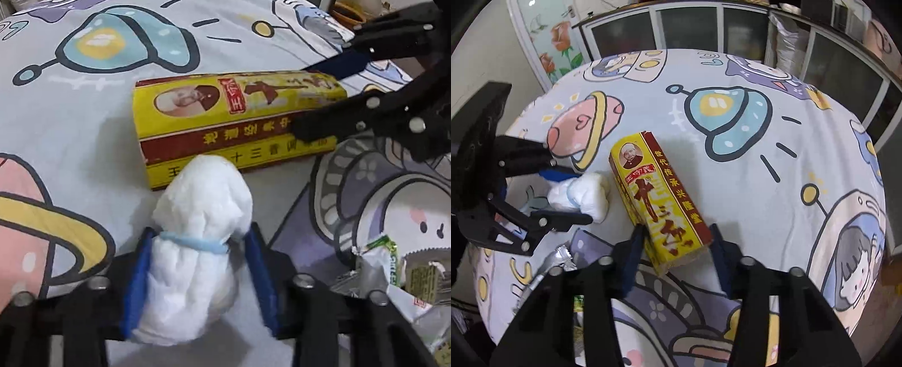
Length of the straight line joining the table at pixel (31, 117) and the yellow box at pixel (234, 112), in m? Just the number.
0.148
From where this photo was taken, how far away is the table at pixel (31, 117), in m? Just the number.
0.147
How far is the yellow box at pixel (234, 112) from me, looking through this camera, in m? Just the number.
0.124
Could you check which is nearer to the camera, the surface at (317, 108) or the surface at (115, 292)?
surface at (115, 292)
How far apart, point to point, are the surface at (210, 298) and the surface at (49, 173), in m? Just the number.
0.117
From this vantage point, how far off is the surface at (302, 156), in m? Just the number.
0.159
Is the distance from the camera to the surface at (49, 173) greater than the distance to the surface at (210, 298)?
Yes.
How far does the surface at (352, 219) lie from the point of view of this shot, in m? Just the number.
0.147
